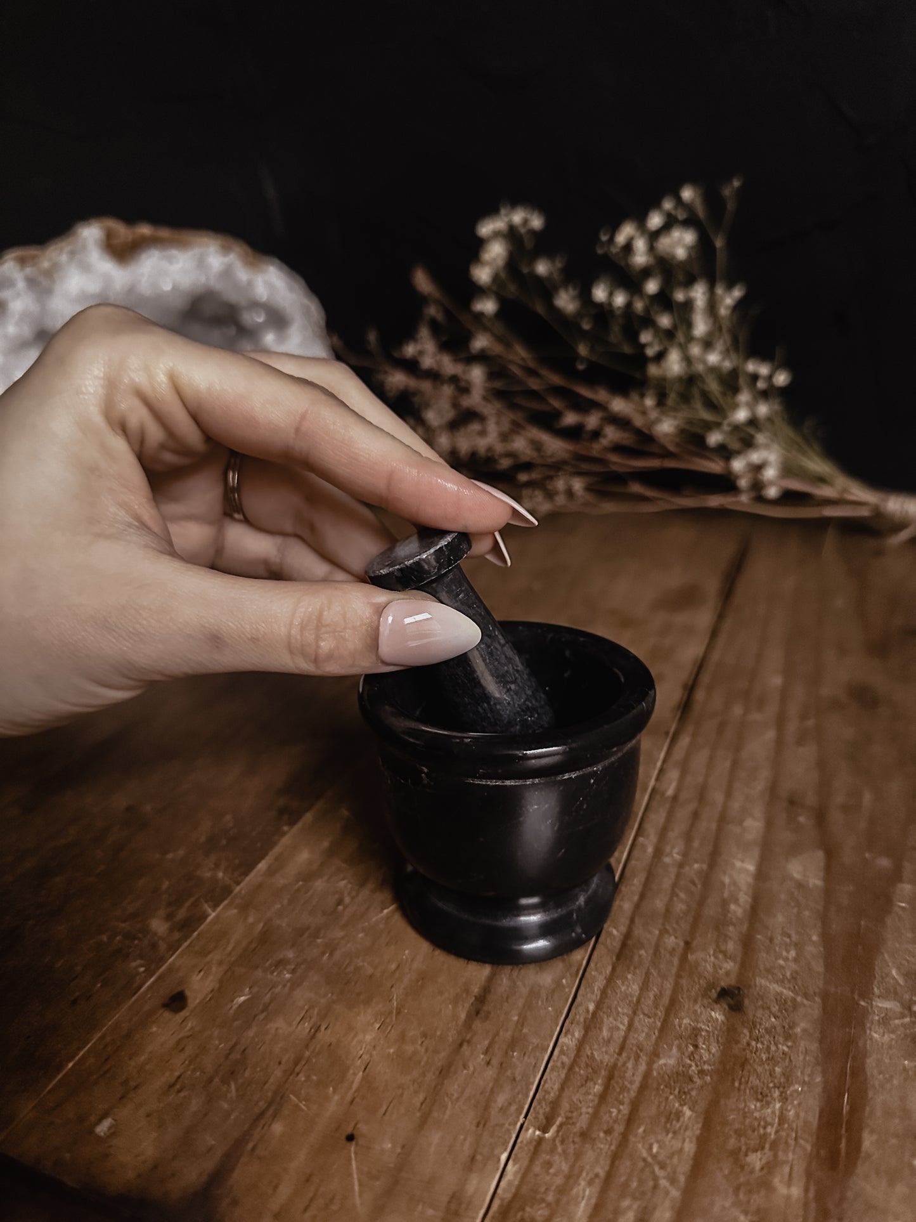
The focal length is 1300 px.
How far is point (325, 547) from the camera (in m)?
0.354
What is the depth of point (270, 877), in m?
0.306
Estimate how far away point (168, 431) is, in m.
0.297
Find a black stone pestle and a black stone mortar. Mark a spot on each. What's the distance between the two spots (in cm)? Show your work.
Black stone pestle: pixel (485, 666), depth ≈ 28.1 cm
Black stone mortar: pixel (513, 798), depth ≈ 26.0 cm
Difference across the image ≈ 2.6 cm
Depth difference = 28.1 − 26.0 = 2.1 cm
Straight-line distance = √(difference across the image² + depth difference²) = √(2.6² + 2.1²) = 3.3 cm
